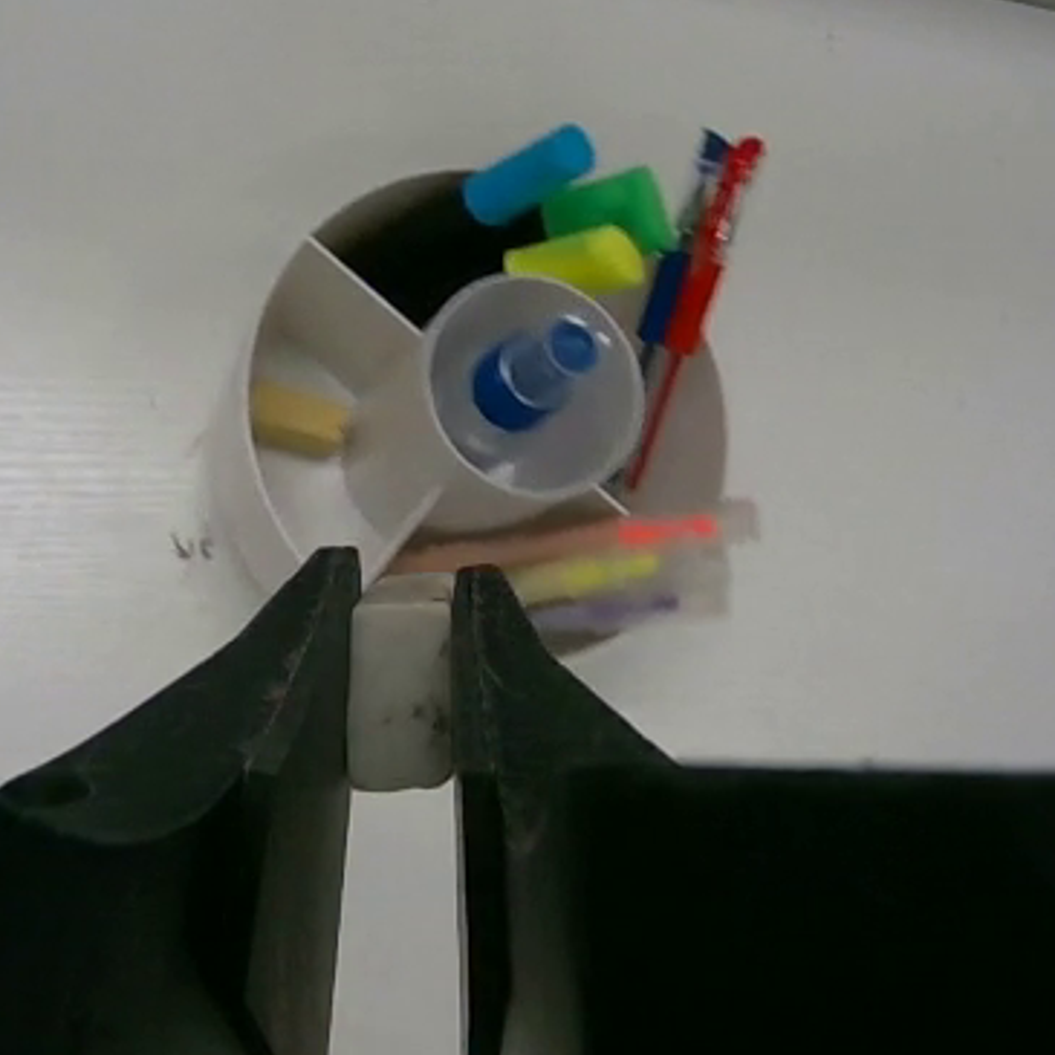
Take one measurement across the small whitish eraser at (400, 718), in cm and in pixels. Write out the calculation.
Physical size ~ 2.2 cm
Endpoints: (400, 591), (400, 790)
Size in the image = 790 - 591 = 199 px
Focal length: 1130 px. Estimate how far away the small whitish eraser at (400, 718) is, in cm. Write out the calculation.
Depth = focal length * physical size / size in the image = 1130 * 2.2 / 199 = 12.5 cm
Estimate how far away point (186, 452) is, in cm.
38.7
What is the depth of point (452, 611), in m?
0.124
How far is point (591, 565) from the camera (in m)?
0.313
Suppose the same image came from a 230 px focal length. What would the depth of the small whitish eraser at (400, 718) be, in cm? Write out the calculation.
Depth = focal length * physical size / size in the image = 230 * 2.2 / 199 = 2.5 cm
